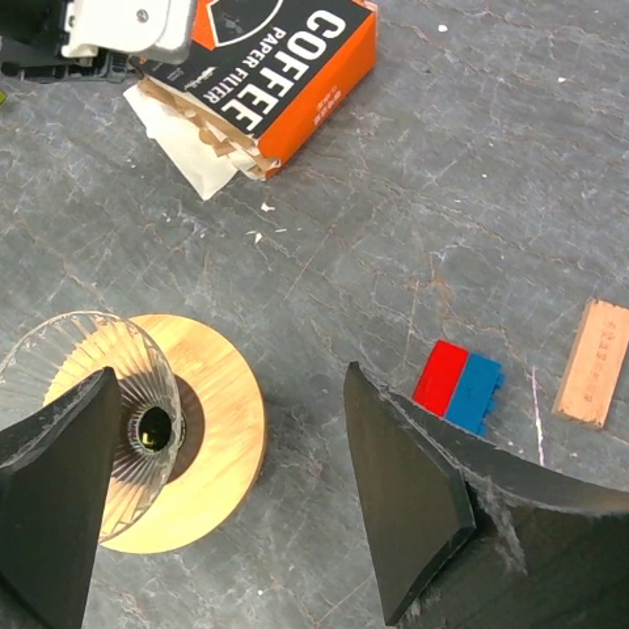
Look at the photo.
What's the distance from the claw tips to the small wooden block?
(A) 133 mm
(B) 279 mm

B

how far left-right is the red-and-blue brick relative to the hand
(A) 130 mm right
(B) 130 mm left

A

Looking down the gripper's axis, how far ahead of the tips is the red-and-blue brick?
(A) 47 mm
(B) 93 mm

B

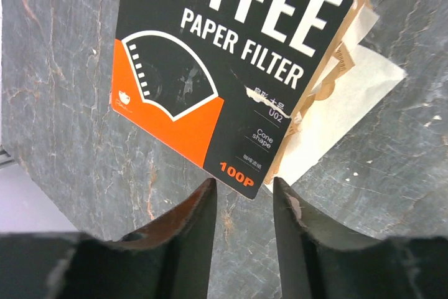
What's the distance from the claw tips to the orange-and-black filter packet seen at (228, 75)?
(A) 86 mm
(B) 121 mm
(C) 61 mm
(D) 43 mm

C

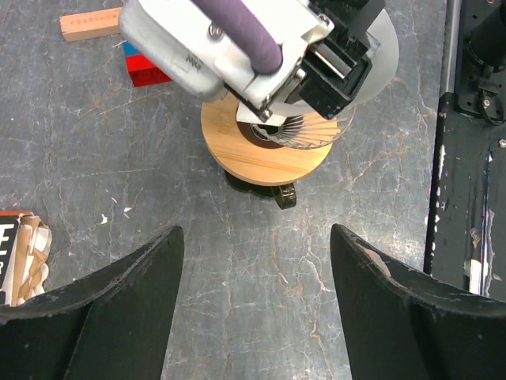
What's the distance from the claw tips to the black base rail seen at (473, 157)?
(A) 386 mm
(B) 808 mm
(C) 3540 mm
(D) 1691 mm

A

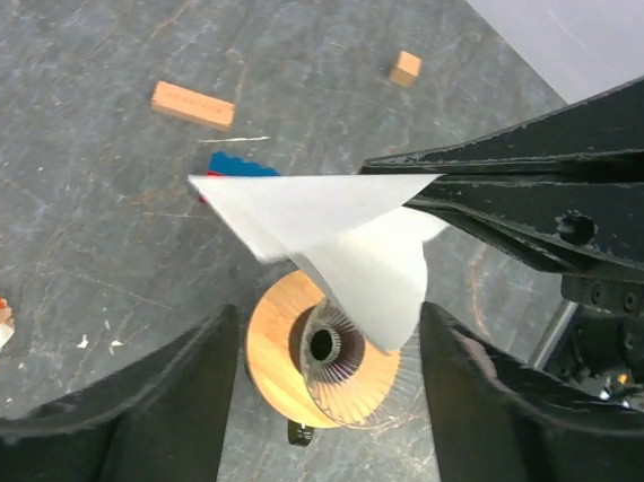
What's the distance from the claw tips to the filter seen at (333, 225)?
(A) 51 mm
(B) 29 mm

B

